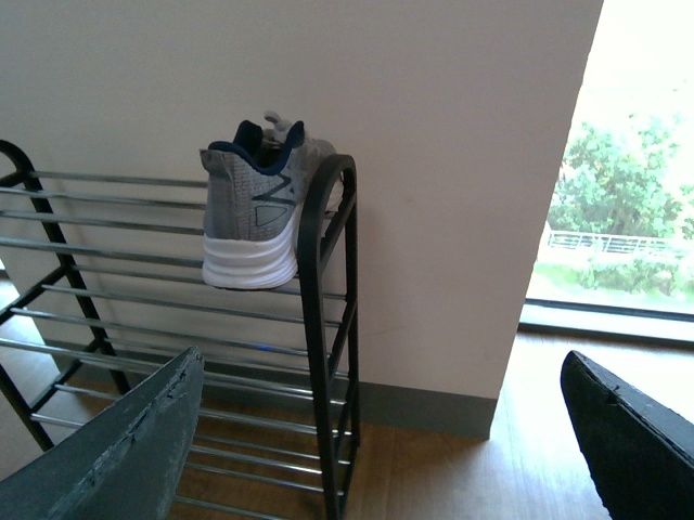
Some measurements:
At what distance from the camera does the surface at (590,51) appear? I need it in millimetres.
~455 mm.
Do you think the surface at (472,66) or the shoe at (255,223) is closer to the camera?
The shoe at (255,223).
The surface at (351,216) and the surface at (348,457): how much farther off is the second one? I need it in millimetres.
~263 mm.
